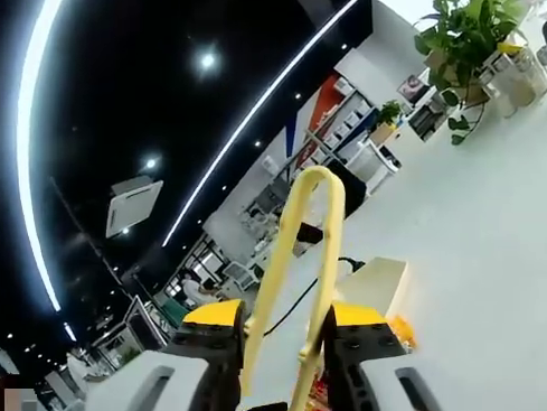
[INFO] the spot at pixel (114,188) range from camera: 258.2 centimetres
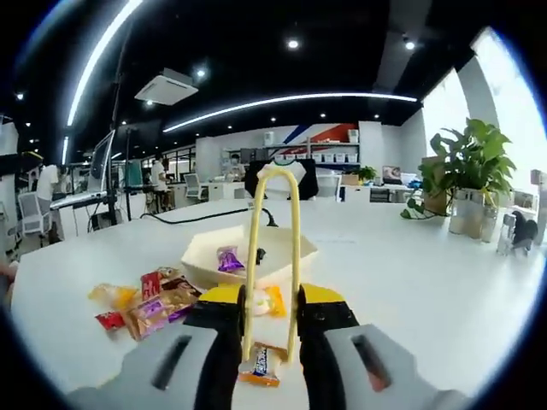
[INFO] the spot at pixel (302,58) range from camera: 226.1 centimetres
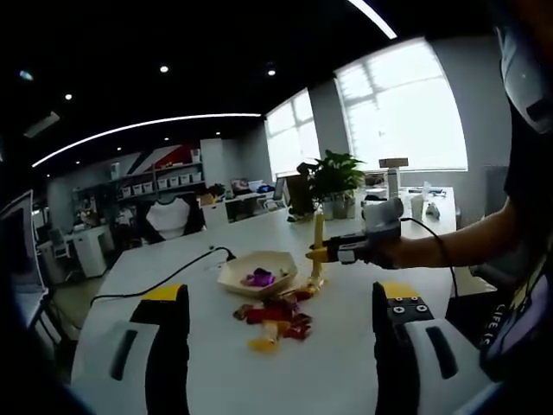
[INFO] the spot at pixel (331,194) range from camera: 89.7 centimetres
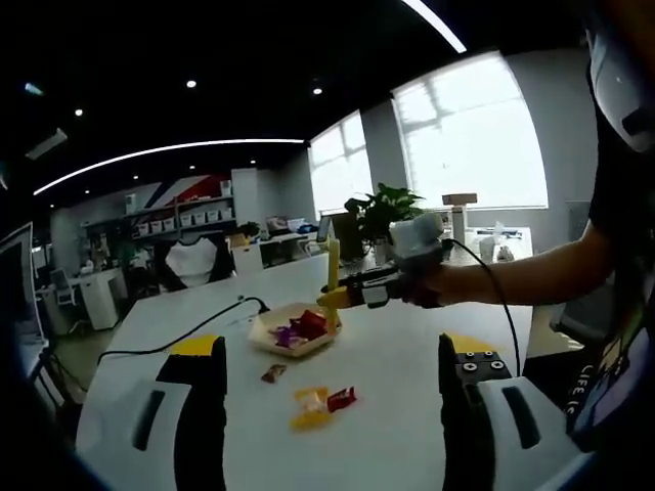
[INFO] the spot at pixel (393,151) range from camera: 260.0 centimetres
